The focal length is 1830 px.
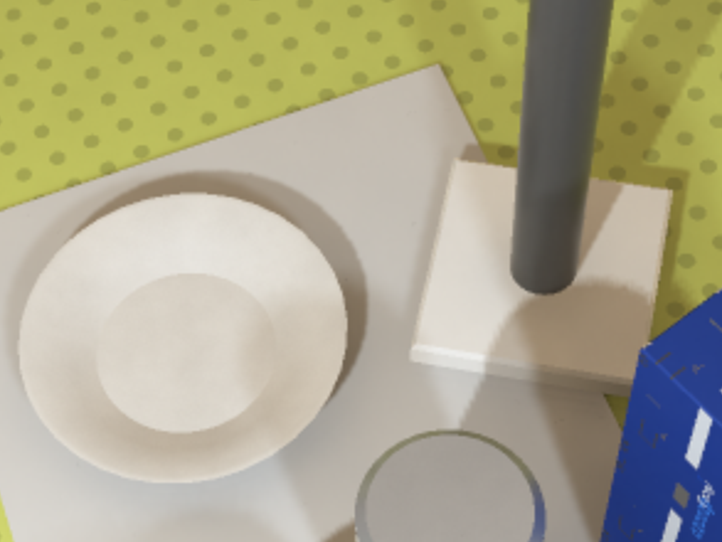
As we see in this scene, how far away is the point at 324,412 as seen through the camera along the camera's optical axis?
793 mm

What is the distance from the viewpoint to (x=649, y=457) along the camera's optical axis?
25.56 inches

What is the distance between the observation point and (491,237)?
818 mm

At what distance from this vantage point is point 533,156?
71.8cm

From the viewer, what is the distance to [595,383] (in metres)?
0.79

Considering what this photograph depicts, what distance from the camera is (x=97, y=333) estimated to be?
31.97 inches

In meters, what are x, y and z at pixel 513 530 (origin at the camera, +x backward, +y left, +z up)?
(-0.632, -0.052, -0.089)

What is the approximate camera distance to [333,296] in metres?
0.80

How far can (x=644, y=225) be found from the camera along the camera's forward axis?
0.82 meters

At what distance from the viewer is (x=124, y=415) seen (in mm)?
791
